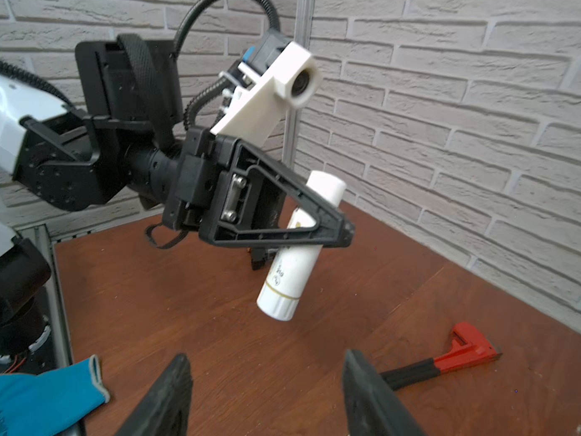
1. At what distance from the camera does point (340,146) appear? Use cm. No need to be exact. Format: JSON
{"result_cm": 87}
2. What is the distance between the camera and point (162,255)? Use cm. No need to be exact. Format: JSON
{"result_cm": 57}
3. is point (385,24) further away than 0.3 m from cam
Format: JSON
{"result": true}
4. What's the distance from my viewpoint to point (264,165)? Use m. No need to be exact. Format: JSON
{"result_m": 0.18}
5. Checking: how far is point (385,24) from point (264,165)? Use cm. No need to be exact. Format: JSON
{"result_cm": 68}
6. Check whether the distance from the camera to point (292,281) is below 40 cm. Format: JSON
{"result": true}
